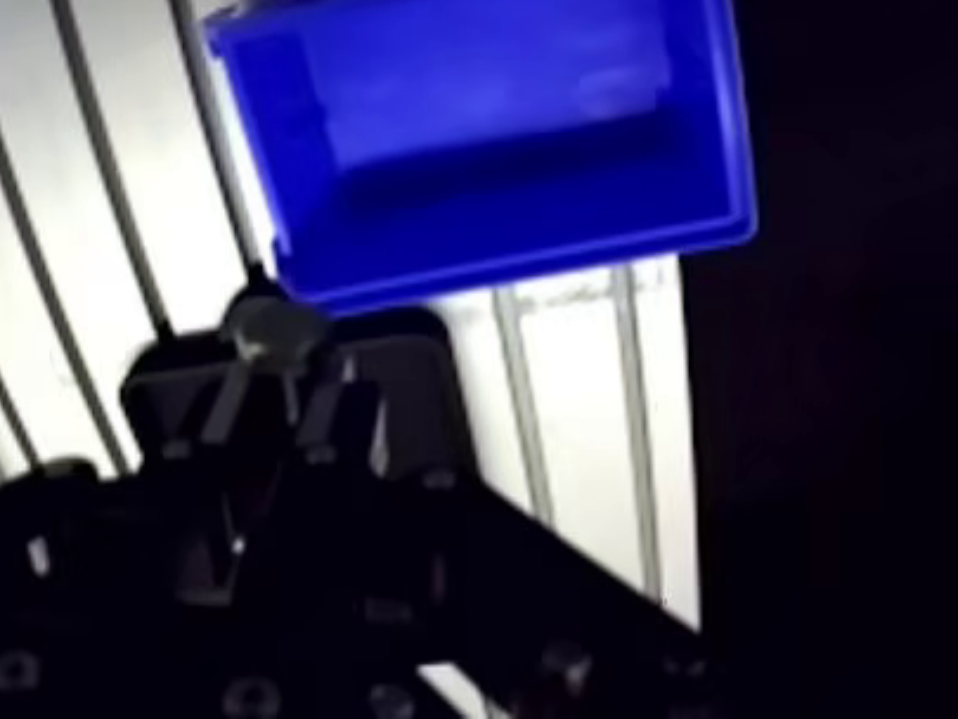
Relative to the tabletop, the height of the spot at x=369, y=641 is 27.7 cm.
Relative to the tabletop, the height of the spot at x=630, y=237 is 7.1 cm.
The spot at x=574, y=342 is 0.0 cm above the tabletop.
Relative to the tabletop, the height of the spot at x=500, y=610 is 26.2 cm.
